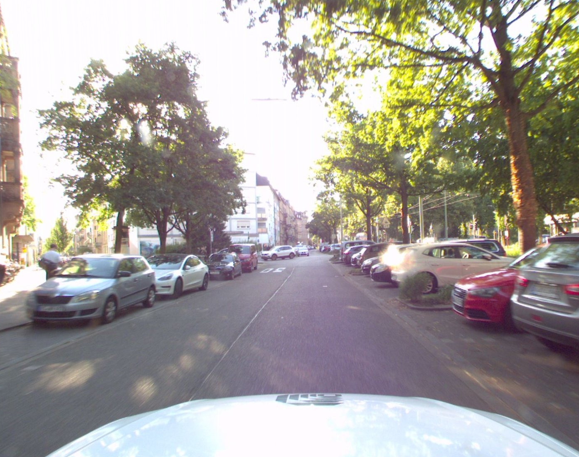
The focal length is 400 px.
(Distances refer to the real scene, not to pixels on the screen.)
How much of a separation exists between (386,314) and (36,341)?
21.6ft

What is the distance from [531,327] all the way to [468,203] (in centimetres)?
6602

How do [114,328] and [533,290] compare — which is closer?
[533,290]

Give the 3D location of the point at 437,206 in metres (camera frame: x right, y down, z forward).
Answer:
(23.82, -3.52, 63.68)

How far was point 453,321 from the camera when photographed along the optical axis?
7326mm

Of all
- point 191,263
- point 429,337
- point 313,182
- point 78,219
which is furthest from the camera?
point 313,182

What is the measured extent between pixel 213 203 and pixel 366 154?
12965 millimetres

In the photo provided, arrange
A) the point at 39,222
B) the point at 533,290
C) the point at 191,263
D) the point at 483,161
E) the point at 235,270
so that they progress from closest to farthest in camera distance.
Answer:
the point at 533,290
the point at 191,263
the point at 483,161
the point at 235,270
the point at 39,222

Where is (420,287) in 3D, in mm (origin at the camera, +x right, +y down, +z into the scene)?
(3126, 1383, 9416)

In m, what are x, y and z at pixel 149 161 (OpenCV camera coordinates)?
(-6.97, -3.27, 20.55)

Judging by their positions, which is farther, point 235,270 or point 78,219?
point 78,219

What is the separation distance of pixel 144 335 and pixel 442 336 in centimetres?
510

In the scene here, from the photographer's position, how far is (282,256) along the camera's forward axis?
4748 centimetres

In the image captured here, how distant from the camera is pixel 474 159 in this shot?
17156mm

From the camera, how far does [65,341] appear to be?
710 centimetres

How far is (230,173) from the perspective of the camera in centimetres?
2892

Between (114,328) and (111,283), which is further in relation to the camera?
(111,283)

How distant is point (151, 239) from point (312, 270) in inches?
1810

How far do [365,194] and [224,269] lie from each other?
52.6 ft

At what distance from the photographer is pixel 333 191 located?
37028 millimetres

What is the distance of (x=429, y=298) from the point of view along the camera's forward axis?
934cm

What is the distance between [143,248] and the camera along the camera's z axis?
64979 millimetres

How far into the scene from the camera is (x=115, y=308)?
9152mm
